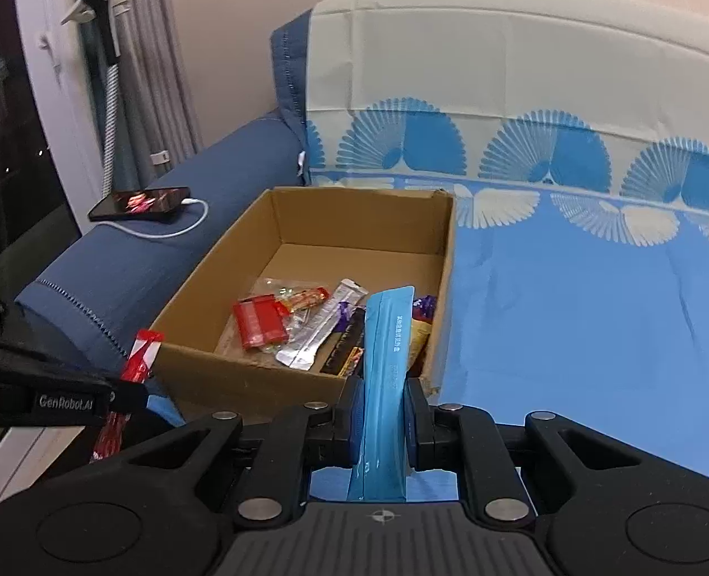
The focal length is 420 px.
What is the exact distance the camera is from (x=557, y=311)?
53.1cm

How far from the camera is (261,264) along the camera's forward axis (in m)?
0.625

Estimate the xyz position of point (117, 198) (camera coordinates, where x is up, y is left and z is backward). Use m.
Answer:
(0.140, 0.377, -0.577)

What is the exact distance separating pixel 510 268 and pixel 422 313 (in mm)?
207

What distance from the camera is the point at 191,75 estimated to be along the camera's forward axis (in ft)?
3.626

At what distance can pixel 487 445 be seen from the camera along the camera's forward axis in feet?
0.252

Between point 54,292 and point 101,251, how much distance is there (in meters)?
0.090

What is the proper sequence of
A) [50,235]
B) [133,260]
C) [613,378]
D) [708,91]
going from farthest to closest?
[50,235]
[708,91]
[133,260]
[613,378]

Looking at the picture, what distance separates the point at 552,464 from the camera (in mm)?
70

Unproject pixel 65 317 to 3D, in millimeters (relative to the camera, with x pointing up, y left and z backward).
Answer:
(-33, 335, -400)

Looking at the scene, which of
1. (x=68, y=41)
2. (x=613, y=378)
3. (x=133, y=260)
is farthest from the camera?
(x=68, y=41)

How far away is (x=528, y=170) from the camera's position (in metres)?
0.769

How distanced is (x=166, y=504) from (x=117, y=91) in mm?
1039

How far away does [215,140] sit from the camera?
4.007ft

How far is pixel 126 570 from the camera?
1.56 inches

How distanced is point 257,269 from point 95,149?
0.894 metres

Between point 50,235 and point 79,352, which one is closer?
point 79,352

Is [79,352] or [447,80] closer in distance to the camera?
[79,352]

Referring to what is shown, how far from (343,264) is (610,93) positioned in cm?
61.3

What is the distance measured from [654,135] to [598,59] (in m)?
0.189

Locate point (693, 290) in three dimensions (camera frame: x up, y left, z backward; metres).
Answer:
(-0.004, -0.534, -0.504)

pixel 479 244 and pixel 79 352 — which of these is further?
pixel 479 244

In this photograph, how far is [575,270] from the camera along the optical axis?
589mm
